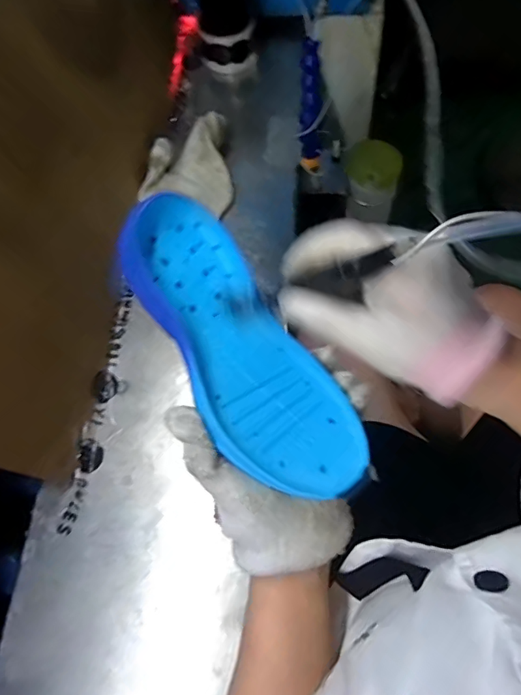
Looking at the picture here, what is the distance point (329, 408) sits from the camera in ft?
1.203

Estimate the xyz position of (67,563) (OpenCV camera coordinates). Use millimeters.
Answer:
(-180, 201, 495)

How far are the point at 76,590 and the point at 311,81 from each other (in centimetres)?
58.3

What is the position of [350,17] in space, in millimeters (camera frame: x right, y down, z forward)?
(132, -486, 696)

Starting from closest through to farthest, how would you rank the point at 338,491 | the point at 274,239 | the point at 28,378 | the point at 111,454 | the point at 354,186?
the point at 338,491 < the point at 28,378 < the point at 111,454 < the point at 274,239 < the point at 354,186

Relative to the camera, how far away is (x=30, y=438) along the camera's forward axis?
46.5 cm

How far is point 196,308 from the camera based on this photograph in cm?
35.9

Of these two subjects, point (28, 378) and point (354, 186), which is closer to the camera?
point (28, 378)

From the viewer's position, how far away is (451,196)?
1426 mm

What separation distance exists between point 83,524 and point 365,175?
0.536 metres

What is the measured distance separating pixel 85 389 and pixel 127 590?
0.197 m

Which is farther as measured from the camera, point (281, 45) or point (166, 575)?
point (281, 45)

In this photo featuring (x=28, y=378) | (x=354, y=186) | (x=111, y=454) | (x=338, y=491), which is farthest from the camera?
(x=354, y=186)

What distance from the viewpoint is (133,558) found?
1.623 feet

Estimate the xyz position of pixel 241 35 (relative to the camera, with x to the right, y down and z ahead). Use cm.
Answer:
(-2.7, -43.3, 66.7)

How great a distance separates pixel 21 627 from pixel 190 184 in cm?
49.7

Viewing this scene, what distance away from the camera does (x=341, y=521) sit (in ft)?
1.186

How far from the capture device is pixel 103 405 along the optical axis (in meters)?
0.548

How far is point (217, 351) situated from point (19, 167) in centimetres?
23.7

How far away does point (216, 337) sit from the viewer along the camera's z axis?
359 mm

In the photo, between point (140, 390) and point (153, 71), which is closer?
point (140, 390)

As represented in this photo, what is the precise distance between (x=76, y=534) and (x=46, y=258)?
0.866 feet

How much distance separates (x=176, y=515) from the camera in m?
0.503
